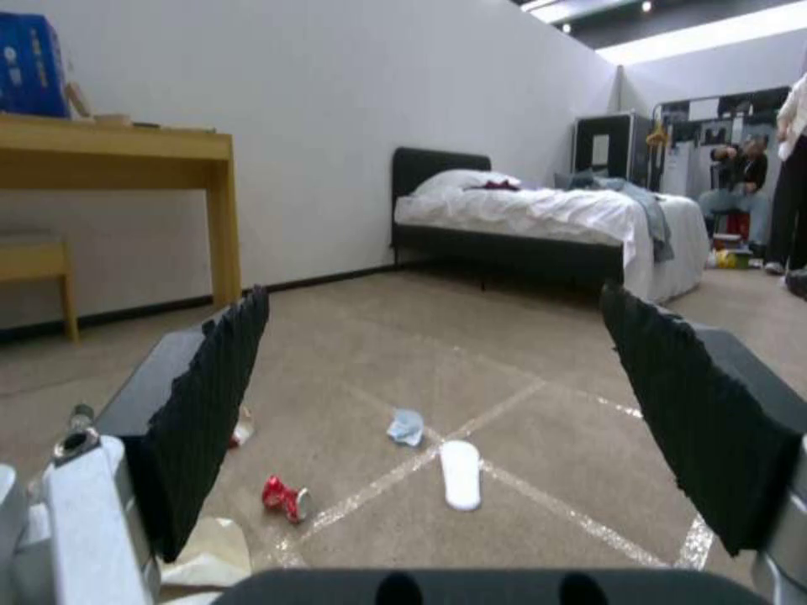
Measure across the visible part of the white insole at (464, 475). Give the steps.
True size ≈ 9.4 cm
Edges: (443, 476), (479, 475)
Size in the image = √((479 − 443)² + (476 − 475)²) = 36 px
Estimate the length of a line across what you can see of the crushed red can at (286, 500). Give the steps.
True size ≈ 11.6 cm
Edges: (263, 490), (308, 510)
Size in the image = √((308 − 263)² + (510 − 490)²) = 49 px
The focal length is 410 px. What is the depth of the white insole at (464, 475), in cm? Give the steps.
Distance = focal length × true size ÷ size in the image = 410 × 9.4 ÷ 36 = 107.1 cm
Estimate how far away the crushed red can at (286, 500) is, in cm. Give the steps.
Distance = focal length × true size ÷ size in the image = 410 × 11.6 ÷ 49 = 97.1 cm
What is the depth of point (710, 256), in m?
4.040
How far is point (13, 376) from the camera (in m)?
1.639
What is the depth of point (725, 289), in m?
3.174
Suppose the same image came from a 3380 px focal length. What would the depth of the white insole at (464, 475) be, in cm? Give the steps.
Distance = focal length × true size ÷ size in the image = 3380 × 9.4 ÷ 36 = 882.6 cm
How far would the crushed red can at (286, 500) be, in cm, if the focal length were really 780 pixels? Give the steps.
Distance = focal length × true size ÷ size in the image = 780 × 11.6 ÷ 49 = 184.7 cm
